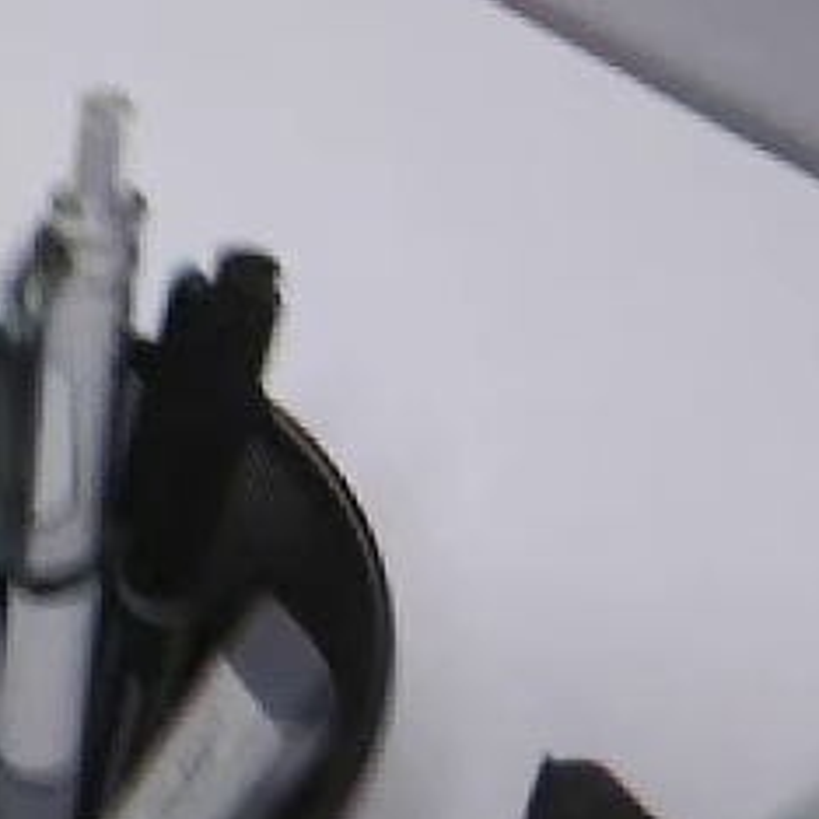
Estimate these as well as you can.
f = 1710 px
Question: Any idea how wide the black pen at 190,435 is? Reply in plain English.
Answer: The black pen at 190,435 is approximately 0.5 in in width.

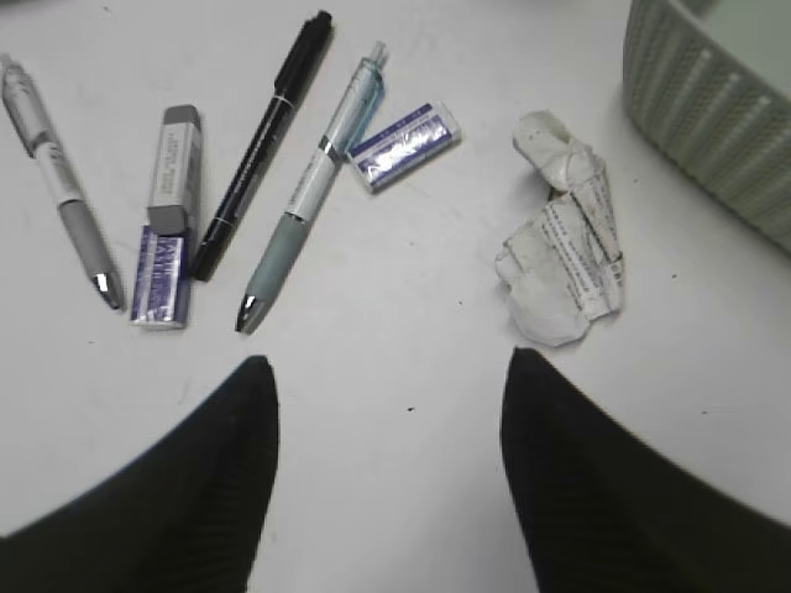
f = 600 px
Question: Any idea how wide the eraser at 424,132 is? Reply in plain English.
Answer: The eraser at 424,132 is approximately 0.8 in in width.

